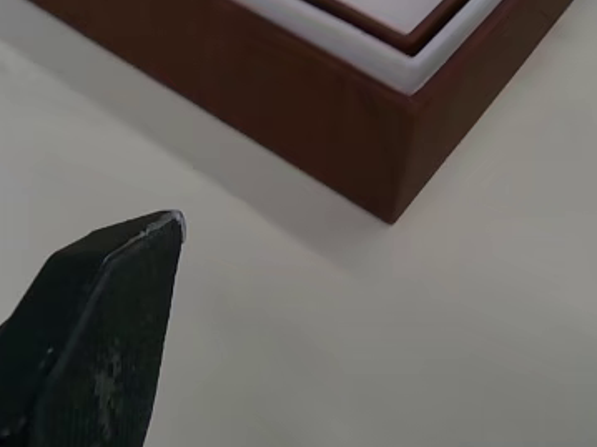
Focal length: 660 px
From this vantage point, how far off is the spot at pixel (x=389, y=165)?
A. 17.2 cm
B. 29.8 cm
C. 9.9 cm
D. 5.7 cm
A
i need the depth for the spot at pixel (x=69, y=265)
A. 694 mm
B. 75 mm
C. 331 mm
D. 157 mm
B
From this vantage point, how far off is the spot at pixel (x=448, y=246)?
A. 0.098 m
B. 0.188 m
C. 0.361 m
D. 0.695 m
B
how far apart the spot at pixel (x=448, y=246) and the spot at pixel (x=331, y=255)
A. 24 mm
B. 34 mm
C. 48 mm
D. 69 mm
B
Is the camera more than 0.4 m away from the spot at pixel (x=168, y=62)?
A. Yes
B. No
B
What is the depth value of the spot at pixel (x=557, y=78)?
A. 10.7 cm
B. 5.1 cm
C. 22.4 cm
C
